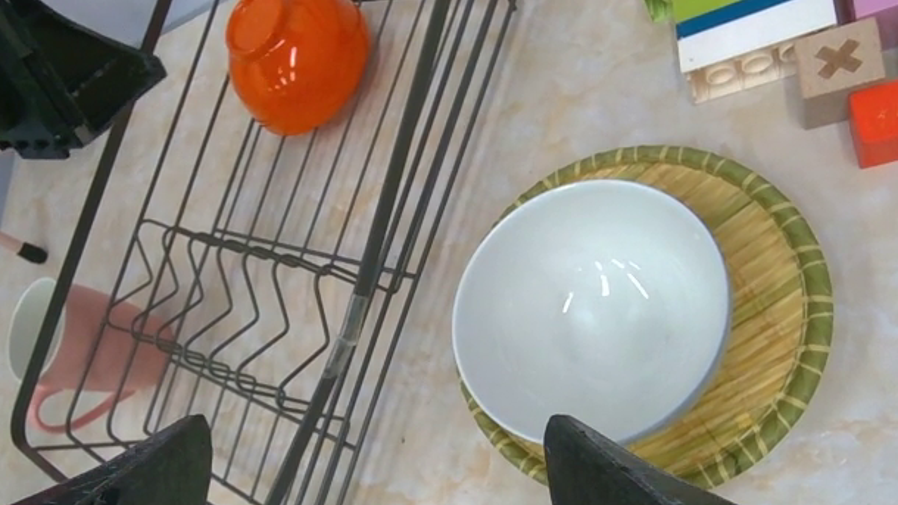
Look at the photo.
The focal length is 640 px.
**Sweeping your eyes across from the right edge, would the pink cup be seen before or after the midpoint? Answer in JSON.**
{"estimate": "after"}

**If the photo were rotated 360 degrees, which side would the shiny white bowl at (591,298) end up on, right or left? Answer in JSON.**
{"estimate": "right"}

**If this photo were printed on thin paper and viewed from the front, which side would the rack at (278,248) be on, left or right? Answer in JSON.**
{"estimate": "left"}

